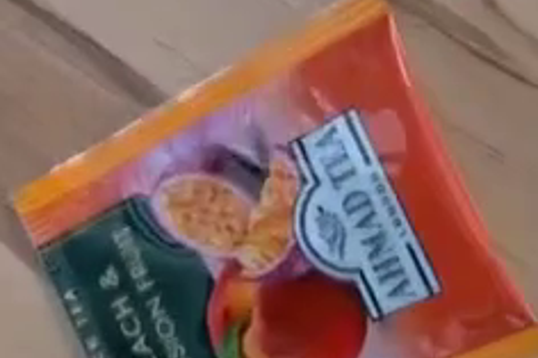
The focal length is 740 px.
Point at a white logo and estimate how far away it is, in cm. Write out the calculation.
Position in the image: (361, 245)
Edges: (307, 136), (392, 310)
Apparent size = √((392 − 307)² + (310 − 136)²) = 194 px
True size ≈ 3.3 cm
Distance = focal length × true size / apparent size = 740 × 3.3 / 194 = 12.6 cm
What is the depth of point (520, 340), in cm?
12.0
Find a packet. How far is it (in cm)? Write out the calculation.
Position in the image: (258, 238)
Edges: (83, 345), (454, 169)
Apparent size = √((454 − 83)² + (345 − 169)²) = 411 px
True size ≈ 7.6 cm
Distance = focal length × true size / apparent size = 740 × 7.6 / 411 = 13.7 cm
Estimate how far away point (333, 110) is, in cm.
12.3
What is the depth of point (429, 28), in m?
0.117
